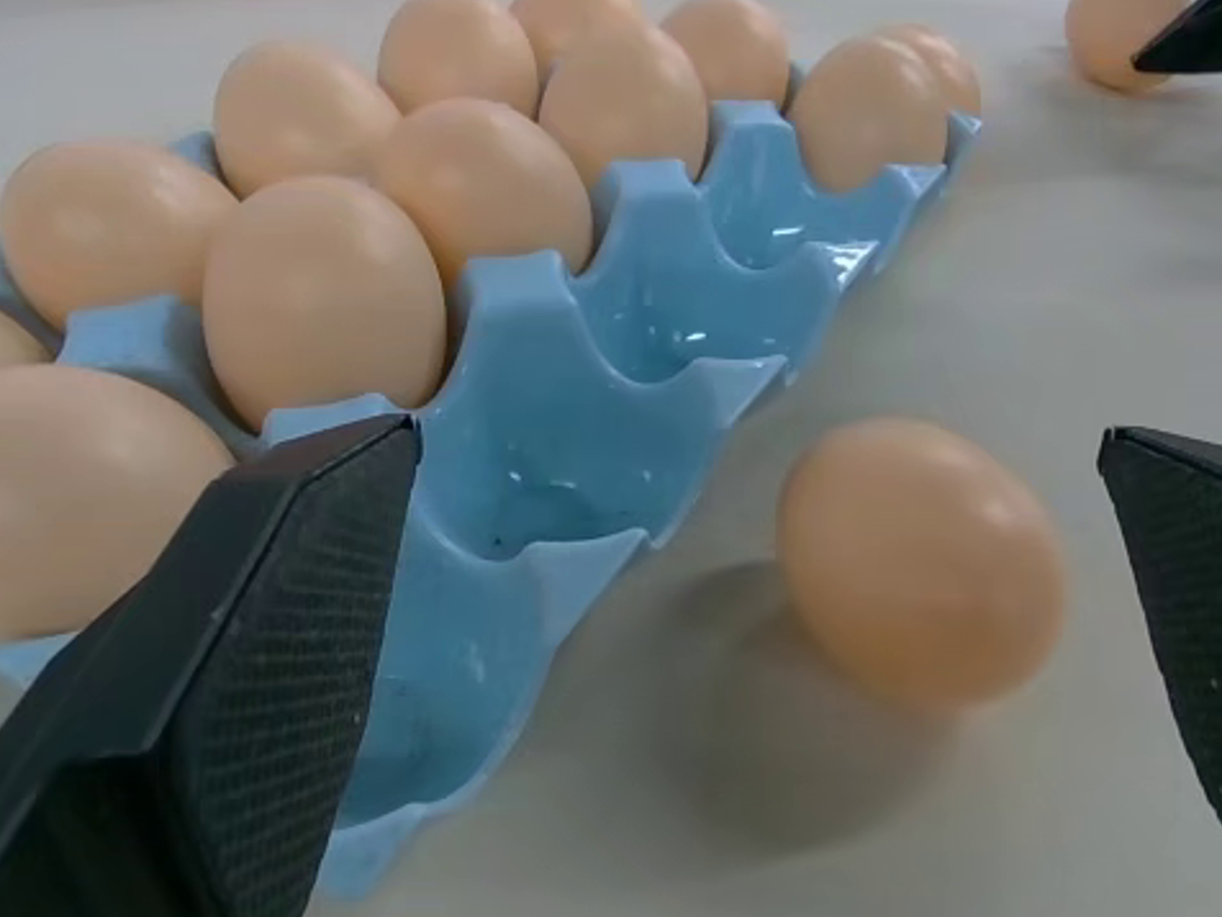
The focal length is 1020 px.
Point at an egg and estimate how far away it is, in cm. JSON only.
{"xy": [917, 553], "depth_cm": 13.6}
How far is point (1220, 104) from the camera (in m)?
0.35
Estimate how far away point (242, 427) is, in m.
0.16
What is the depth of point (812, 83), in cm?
25.2
